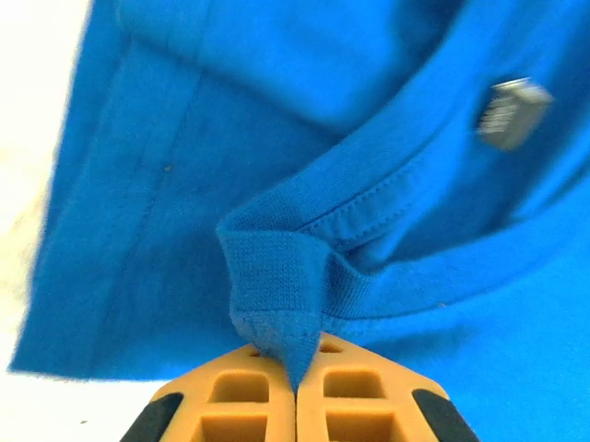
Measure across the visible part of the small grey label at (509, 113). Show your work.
Real size ~ 2.2 cm
Endpoints: (491, 146), (530, 79)
Size in pixels = sqrt((530 - 491)**2 + (146 - 79)**2) = 78 px
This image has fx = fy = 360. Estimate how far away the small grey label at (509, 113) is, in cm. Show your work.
Depth = focal length * real size / size in pixels = 360 * 2.2 / 78 = 10.2 cm
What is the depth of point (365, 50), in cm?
9.8
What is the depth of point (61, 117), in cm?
9.3
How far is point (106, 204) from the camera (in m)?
0.098
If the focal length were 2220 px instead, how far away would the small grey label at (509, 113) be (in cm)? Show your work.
Depth = focal length * real size / size in pixels = 2220 * 2.2 / 78 = 62.6 cm
